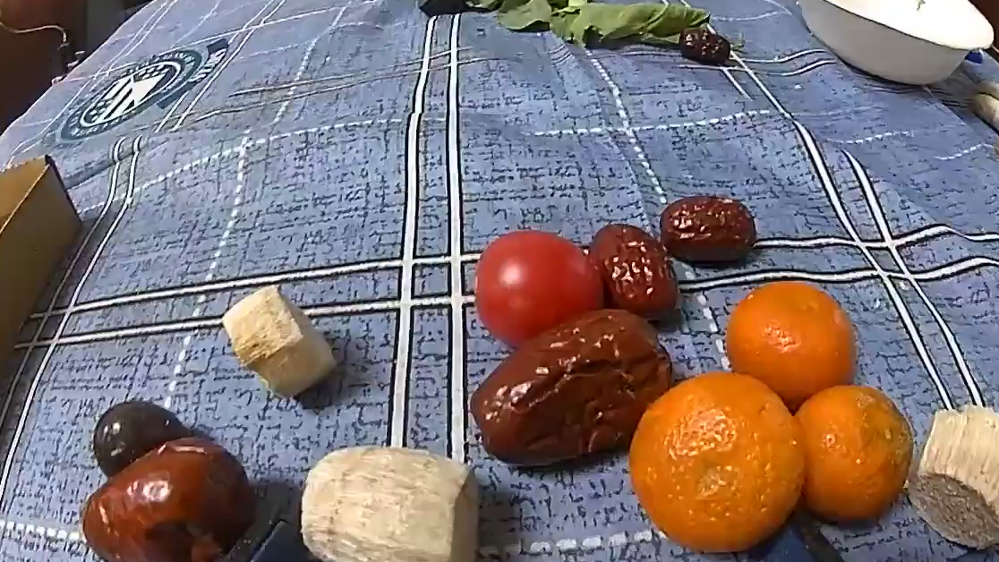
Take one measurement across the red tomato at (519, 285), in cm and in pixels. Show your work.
Physical size ≈ 2.9 cm
Edge pixels: (476, 305), (586, 255)
Apparent size = √((586 - 476)² + (305 - 255)²) = 121 px
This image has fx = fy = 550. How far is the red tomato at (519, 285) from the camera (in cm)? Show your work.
Depth = focal length × physical size / apparent size = 550 × 2.9 / 121 = 13.2 cm
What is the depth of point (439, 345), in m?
0.14
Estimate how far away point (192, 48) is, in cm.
30.6
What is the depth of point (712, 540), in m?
0.10
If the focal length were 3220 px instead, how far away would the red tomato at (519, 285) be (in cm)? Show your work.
Depth = focal length × physical size / apparent size = 3220 × 2.9 / 121 = 77.2 cm
